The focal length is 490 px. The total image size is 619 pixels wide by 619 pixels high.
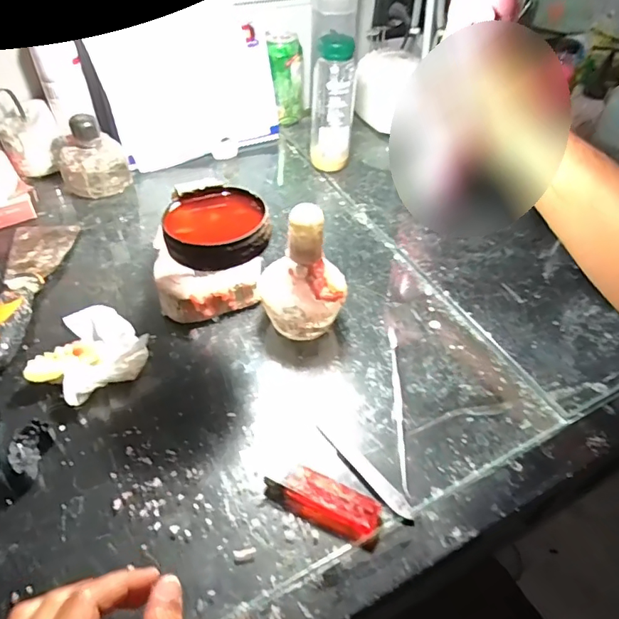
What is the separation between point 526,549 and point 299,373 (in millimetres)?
940

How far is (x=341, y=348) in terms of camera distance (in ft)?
1.44

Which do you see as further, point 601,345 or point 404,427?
point 601,345

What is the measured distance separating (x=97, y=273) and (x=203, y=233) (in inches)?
8.51

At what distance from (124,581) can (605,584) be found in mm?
1133

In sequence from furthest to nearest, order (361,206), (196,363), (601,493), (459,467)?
(601,493), (361,206), (196,363), (459,467)

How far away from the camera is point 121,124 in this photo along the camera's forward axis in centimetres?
59.2

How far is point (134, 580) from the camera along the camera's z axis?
26.5cm

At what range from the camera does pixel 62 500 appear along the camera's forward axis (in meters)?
0.34

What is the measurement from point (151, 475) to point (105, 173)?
0.37 meters

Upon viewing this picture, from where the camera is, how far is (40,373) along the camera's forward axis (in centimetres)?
38.0

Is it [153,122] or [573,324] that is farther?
[153,122]

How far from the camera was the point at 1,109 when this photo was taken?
0.59 m

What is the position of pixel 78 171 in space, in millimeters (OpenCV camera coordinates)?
(-259, -155, 549)

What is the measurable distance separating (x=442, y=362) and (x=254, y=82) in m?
0.45

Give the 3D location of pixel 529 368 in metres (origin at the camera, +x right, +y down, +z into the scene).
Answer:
(0.196, 0.053, 0.434)

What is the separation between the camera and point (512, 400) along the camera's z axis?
0.41 meters

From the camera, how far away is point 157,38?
0.58 metres

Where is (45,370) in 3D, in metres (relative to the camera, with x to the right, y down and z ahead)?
(-0.207, 0.048, 0.383)

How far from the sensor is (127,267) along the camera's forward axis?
501 mm

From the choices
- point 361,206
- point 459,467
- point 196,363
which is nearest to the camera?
point 459,467

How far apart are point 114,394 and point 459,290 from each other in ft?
1.12

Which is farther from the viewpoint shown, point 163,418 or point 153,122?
point 153,122
